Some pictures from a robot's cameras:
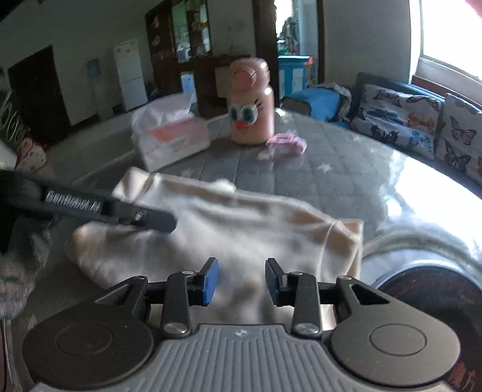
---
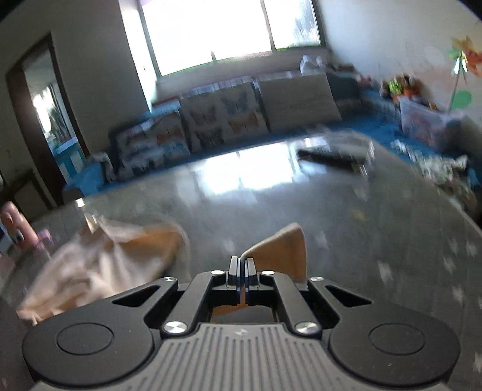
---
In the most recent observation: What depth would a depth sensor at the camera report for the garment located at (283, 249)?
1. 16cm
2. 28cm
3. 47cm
1. 16cm
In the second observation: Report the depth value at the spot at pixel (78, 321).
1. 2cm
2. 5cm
2. 5cm
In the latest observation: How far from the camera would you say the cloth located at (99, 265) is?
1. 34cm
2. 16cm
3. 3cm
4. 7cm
1. 34cm
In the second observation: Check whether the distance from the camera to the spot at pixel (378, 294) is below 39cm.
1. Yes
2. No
1. Yes
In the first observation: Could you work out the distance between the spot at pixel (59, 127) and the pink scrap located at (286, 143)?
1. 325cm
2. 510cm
2. 510cm
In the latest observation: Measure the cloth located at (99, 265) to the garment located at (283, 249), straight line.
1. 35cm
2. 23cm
1. 35cm
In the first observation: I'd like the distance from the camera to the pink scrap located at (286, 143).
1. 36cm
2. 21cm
1. 36cm
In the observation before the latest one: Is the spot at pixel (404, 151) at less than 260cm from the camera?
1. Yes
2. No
1. Yes
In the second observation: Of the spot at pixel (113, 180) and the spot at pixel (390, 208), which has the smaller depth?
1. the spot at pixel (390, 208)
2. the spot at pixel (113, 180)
1. the spot at pixel (390, 208)
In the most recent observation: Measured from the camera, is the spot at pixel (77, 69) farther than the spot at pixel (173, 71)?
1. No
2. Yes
1. No
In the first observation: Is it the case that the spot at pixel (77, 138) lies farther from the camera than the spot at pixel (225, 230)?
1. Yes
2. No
1. Yes
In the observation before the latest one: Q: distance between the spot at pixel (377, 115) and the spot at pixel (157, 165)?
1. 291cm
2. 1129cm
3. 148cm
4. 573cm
3. 148cm
